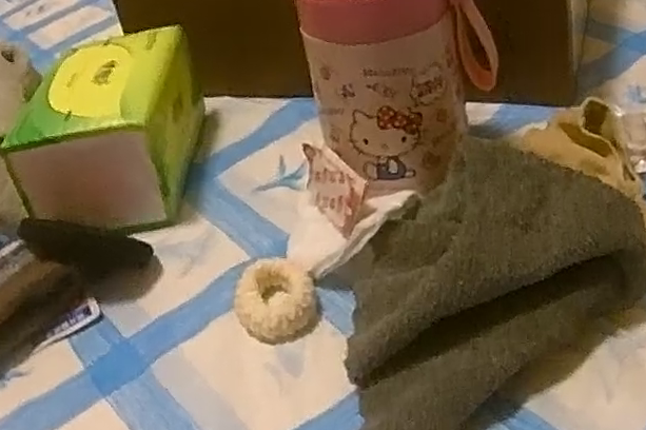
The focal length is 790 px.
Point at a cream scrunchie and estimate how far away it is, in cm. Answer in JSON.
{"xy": [276, 307], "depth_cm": 39.1}
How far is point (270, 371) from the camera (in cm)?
38.2
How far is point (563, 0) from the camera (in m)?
0.45
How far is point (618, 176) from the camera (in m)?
0.40
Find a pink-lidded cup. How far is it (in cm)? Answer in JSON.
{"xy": [393, 26], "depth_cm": 38.1}
